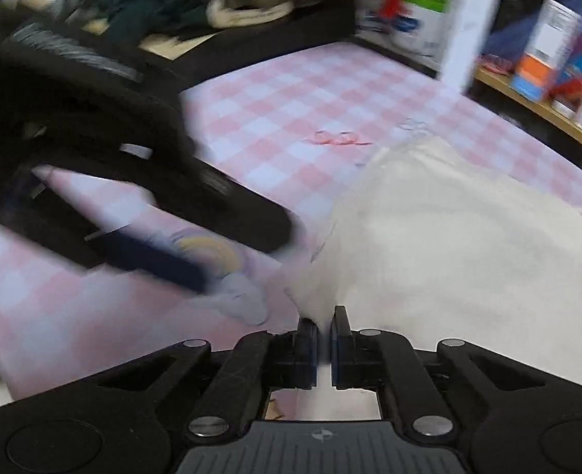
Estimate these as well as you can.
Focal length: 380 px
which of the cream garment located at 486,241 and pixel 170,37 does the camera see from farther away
Probably pixel 170,37.

